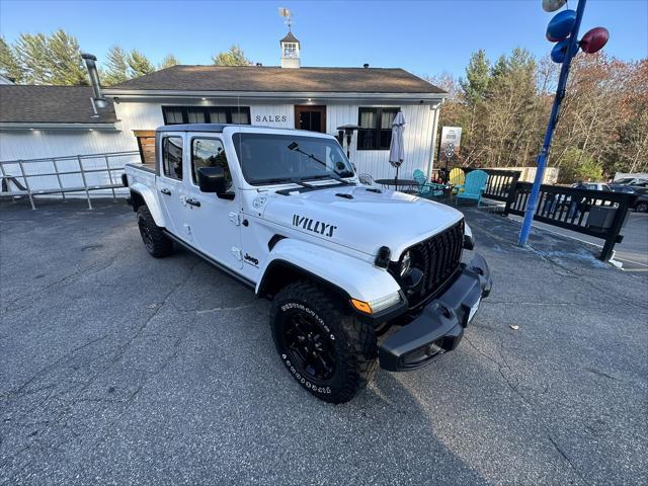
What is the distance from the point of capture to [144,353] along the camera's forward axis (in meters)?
2.51

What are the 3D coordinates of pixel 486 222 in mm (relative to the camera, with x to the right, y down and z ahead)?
(4276, -546, 7195)

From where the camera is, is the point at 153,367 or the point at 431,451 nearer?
the point at 431,451

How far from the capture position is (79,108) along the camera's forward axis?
35.4 feet

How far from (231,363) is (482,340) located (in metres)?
2.44

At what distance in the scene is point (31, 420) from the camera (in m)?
1.85

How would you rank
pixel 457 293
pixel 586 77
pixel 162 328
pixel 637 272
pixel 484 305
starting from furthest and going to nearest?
pixel 586 77
pixel 637 272
pixel 484 305
pixel 162 328
pixel 457 293

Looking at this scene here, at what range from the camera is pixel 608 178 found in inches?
953

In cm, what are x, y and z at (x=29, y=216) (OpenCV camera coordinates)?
(-823, -75, 765)

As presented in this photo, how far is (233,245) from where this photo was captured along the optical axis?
8.93ft

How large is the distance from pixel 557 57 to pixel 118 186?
1109 cm

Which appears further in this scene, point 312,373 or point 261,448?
point 312,373

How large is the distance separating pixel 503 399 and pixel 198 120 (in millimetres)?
11327

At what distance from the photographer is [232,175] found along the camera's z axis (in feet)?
8.13

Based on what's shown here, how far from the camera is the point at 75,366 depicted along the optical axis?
236cm

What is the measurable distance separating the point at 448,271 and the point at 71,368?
3.31 metres

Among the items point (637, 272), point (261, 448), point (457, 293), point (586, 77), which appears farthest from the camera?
point (586, 77)

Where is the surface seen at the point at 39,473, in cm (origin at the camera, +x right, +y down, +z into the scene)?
(-160, 130, 154)

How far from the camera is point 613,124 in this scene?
21.2 metres

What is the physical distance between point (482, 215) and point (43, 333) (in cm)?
918

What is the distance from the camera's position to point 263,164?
8.59 feet

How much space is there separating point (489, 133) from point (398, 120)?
69.6 ft

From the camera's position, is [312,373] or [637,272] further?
[637,272]
